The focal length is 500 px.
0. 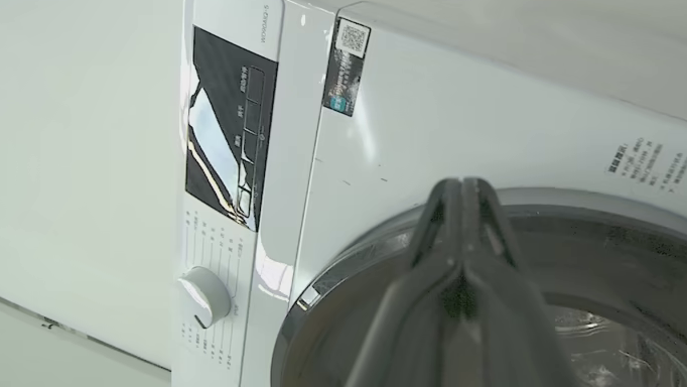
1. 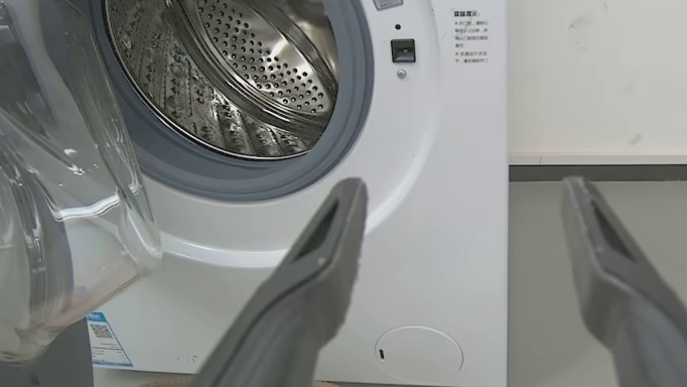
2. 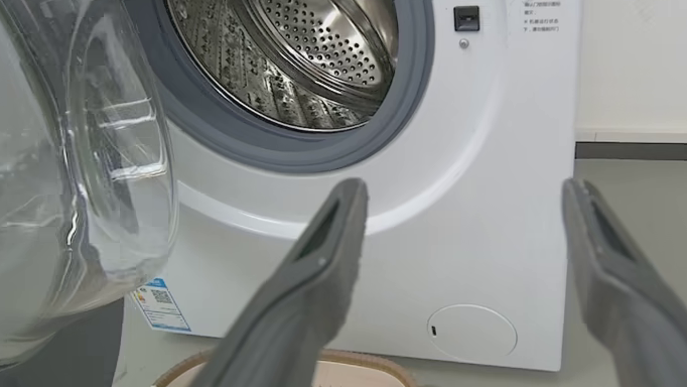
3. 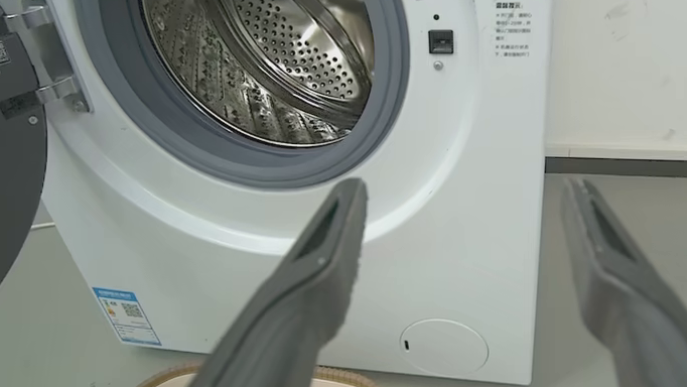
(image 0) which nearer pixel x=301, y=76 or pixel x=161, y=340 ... Pixel x=301, y=76.
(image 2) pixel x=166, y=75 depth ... 59.5cm.
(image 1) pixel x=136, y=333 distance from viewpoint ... 75.8cm.
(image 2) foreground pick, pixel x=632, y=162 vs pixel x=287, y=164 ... Pixel x=287, y=164.
